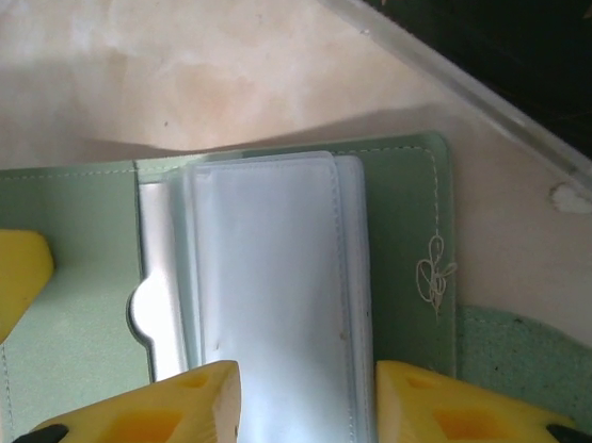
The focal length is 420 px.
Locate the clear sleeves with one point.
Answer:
(273, 250)

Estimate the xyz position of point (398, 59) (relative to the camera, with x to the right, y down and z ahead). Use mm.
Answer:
(25, -40, 102)

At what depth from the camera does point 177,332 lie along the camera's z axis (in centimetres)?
14.3

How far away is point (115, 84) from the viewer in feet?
0.502

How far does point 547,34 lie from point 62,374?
0.588ft

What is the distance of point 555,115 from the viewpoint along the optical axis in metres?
0.074

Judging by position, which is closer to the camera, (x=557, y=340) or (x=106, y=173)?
(x=557, y=340)

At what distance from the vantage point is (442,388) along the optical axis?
2.95 inches

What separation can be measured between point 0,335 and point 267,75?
104 mm

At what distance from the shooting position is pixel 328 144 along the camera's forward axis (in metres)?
0.113

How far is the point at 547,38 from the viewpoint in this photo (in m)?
0.064

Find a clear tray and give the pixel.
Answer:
[465, 80]

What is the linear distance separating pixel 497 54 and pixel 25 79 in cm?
18.9

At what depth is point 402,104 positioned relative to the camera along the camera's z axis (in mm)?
103

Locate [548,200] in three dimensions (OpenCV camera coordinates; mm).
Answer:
(55, -5, 89)

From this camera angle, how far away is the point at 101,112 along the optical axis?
0.159 meters

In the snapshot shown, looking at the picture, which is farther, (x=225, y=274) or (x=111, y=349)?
(x=111, y=349)

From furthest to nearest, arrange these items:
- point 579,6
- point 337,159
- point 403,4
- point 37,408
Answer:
point 37,408, point 337,159, point 403,4, point 579,6

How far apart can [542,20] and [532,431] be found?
6.2cm
